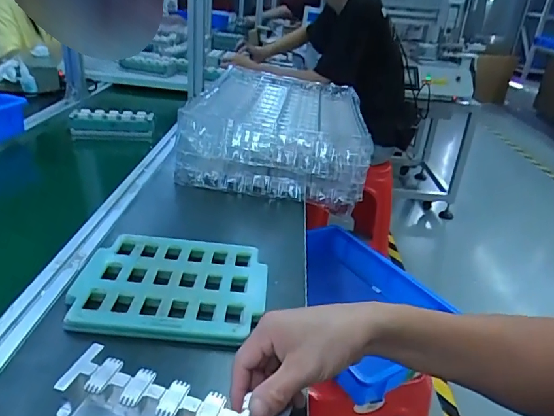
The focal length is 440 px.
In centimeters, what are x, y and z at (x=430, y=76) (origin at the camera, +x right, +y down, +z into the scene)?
(76.1, -64.8, 216.8)

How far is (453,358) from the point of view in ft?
1.254

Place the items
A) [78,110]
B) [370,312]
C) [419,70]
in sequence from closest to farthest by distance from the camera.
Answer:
[370,312] → [78,110] → [419,70]

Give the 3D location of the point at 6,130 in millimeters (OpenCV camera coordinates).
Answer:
(-569, -163, 924)

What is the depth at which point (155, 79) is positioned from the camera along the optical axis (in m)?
1.516

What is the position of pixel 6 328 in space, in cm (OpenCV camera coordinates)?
(-29.2, 12.9, 47.2)

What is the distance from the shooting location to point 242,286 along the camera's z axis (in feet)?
1.874

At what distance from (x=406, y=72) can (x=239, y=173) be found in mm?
1517

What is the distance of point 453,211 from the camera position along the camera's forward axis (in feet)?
8.455

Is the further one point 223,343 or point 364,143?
point 364,143

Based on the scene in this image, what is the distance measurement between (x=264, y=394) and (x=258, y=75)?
1.014 metres

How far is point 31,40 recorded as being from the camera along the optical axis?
1.631 meters

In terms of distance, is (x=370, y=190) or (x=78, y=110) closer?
(x=78, y=110)

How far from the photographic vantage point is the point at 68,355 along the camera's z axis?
45.1 centimetres

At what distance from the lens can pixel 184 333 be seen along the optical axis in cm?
47.3

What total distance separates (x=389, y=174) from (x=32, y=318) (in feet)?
4.925

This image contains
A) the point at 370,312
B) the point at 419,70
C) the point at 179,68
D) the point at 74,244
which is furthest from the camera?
the point at 419,70

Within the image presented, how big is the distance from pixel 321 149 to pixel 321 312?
0.448 m

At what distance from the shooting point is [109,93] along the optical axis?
5.045ft

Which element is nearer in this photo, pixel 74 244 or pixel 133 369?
pixel 133 369

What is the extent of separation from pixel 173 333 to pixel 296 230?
424mm

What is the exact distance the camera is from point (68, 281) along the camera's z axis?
551 mm

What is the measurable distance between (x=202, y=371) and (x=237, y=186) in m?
0.409
